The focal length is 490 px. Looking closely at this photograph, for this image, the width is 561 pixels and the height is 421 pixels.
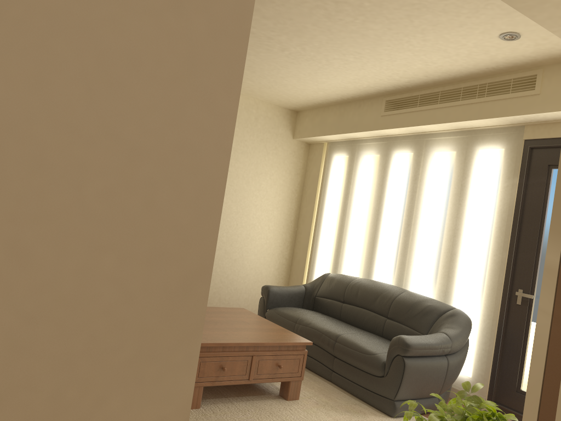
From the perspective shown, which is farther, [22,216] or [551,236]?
[551,236]

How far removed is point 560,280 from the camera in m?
1.16

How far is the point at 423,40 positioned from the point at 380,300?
2.52 meters

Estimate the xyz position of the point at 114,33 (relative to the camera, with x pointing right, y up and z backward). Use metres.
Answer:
(-0.18, 0.19, -0.52)

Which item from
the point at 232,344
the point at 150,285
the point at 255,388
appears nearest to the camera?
the point at 150,285

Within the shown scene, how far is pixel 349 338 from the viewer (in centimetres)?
443

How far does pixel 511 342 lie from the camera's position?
4.21 meters

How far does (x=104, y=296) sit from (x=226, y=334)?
3361 millimetres

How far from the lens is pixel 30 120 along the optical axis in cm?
48

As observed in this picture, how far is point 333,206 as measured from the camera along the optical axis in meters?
6.45

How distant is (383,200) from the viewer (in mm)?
5697

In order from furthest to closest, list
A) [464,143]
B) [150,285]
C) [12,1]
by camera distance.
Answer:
[464,143]
[150,285]
[12,1]

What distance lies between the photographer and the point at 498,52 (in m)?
3.87

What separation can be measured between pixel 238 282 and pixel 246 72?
9.22 ft

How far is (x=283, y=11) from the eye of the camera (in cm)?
372

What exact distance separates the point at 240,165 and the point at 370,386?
3.49m

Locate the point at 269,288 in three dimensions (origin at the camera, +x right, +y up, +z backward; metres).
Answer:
(-0.13, -0.90, -5.63)

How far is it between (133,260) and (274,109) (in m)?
6.41

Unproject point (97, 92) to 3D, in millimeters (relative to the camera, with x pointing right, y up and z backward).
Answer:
(-193, 124, -511)

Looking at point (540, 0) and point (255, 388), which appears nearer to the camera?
point (540, 0)

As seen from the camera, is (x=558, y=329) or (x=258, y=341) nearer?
(x=558, y=329)

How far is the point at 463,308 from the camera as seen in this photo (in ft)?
15.1

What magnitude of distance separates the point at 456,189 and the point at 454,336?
1501mm
